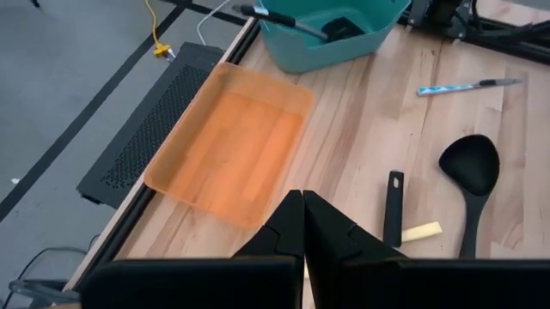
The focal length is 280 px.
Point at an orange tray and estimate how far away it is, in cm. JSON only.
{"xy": [216, 167], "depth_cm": 48.2}
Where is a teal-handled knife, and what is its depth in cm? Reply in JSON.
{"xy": [432, 90], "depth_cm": 55.2}
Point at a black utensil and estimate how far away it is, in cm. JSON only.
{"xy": [468, 160], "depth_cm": 45.1}
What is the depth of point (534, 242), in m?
0.43
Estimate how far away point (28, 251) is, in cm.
121.3
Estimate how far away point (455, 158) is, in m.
0.46
